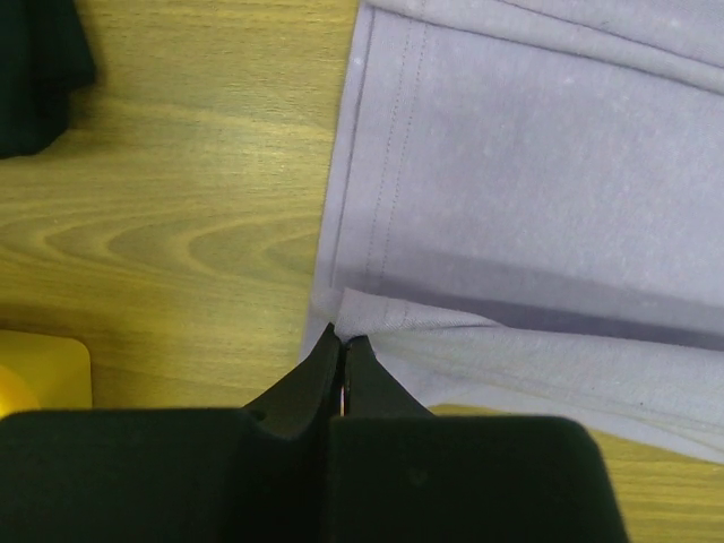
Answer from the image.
### Give me the range from the camera to the surface at column 565, row 441. [meters] Answer in JSON.
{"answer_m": 0.032}

### Please tell me whether the surface at column 75, row 439 or the surface at column 442, row 329 is farther from the camera. Answer in JSON.
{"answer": "surface at column 442, row 329"}

### Does the gap between the lens and the surface at column 576, row 263 exceed 0.08m? Answer in JSON.
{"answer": true}

